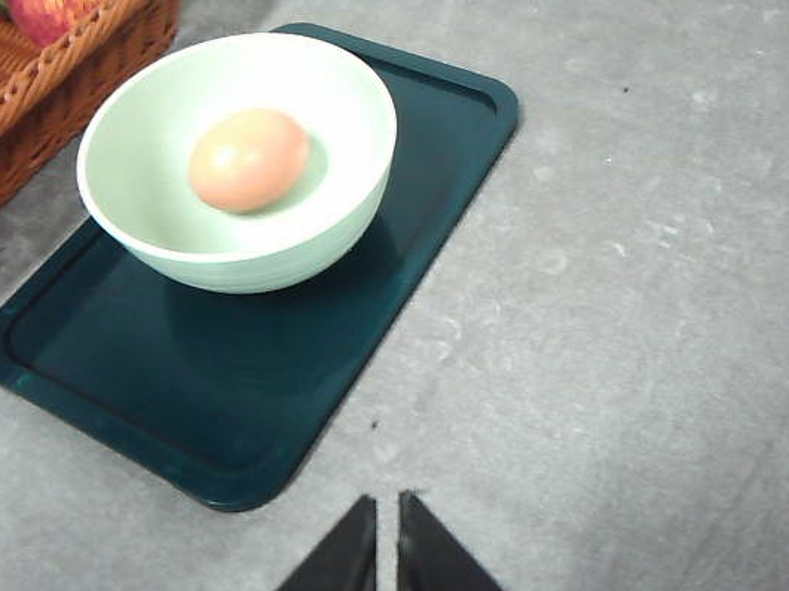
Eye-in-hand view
> How far should the jaws open to grab the egg?
A: 8.2 centimetres
B: 4.0 centimetres
C: 5.7 centimetres
D: 11.9 centimetres
C
> Give me the depth of the egg.
A: 93.1 centimetres
B: 53.0 centimetres
C: 163.6 centimetres
D: 30.1 centimetres
D
